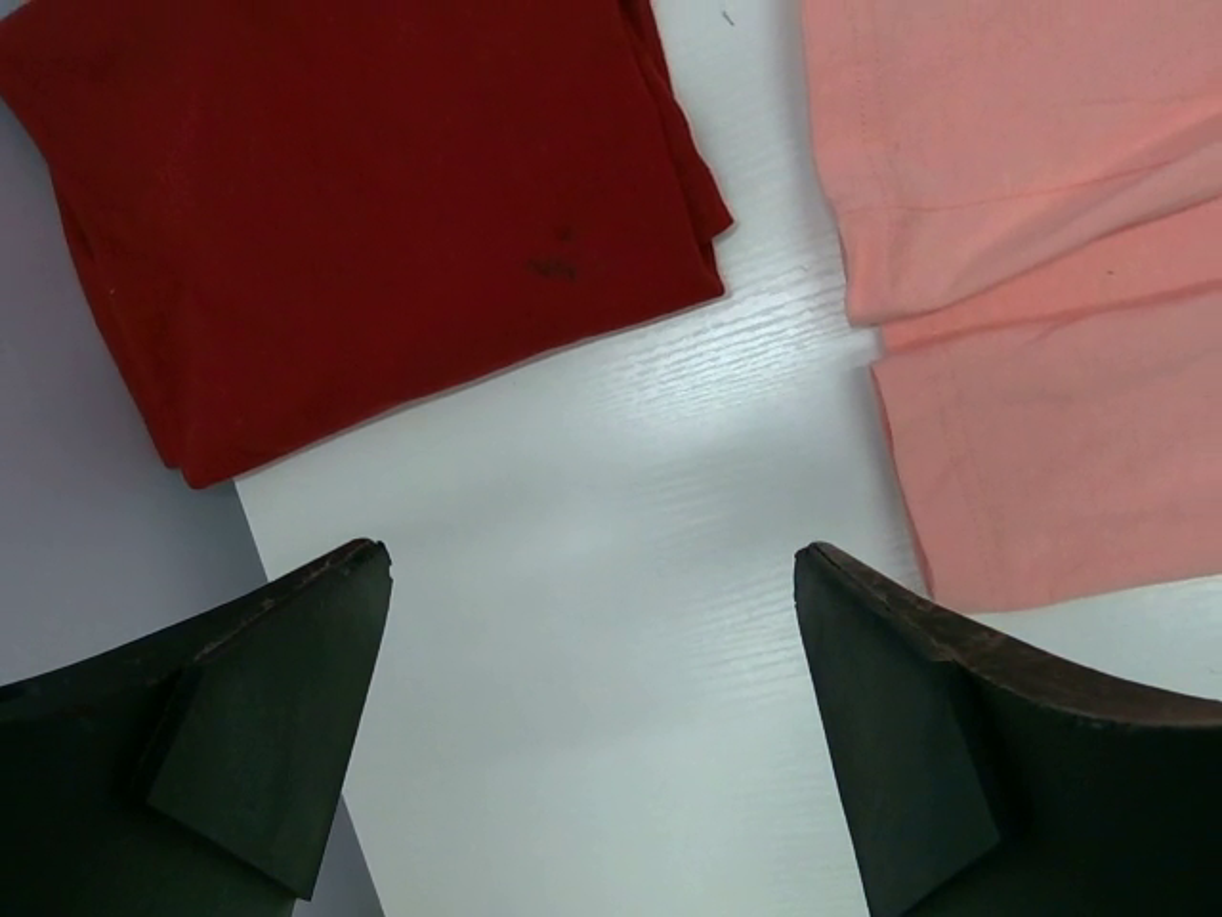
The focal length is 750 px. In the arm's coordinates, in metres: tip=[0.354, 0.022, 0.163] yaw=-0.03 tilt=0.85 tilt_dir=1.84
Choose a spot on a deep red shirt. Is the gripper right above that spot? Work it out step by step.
Deep red shirt: at (363, 211)
Spot straight below the gripper: (720, 477)
Error right in the picture ~ -0.133 m
Error up in the picture ~ 0.104 m
Picture right, in the arm's axes = (cos(yaw), sin(yaw)) = (cos(-0.03), sin(-0.03)) = (1.000, -0.030)
Picture up, in the arm's axes = (-sin(yaw), cos(yaw)) = (0.030, 1.000)
Move = error right * picture right + error up * picture up = -0.133 * (1.000, -0.030) + 0.104 * (0.030, 1.000) = (-0.130, 0.108) m
New position = tip + move = (0.354, 0.022) + (-0.130, 0.108) = (0.224, 0.130) m
Distance to move = sqrt((-0.130)**2 + 0.108**2) = 0.169 m
Lined up (within 0.02 m)? 0.169 >= 0.02, so no
